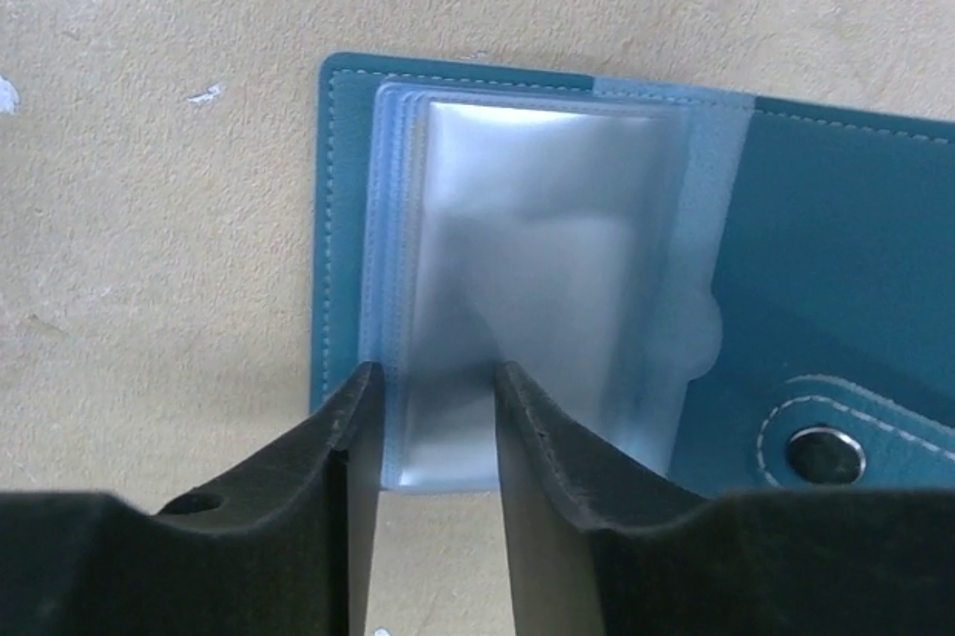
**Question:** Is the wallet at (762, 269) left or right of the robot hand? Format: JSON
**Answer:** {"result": "right"}

